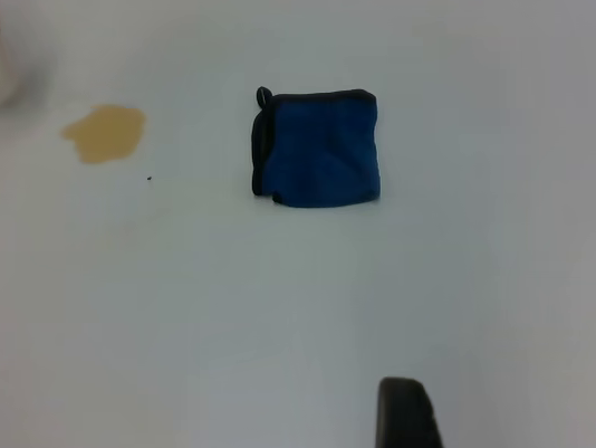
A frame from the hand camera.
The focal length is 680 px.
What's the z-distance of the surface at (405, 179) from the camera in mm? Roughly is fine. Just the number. 591
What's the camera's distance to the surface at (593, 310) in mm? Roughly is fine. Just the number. 518
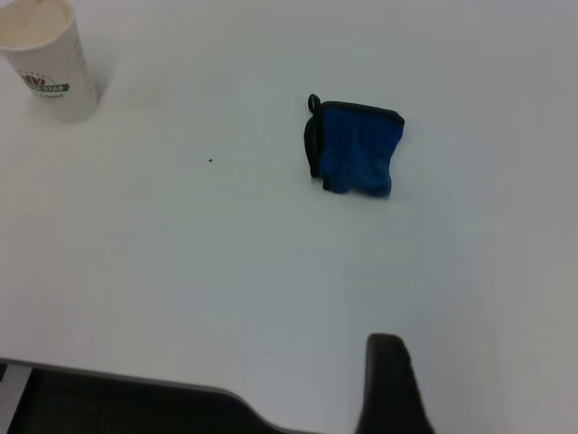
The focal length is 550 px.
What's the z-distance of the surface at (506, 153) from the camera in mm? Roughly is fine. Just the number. 594
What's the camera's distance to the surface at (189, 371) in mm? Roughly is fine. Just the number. 488
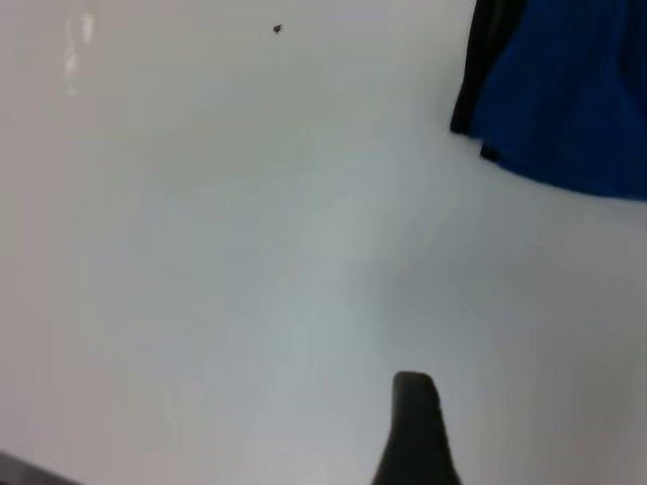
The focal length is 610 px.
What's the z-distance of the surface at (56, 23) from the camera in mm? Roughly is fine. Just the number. 330
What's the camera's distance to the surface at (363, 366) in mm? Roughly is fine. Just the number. 313
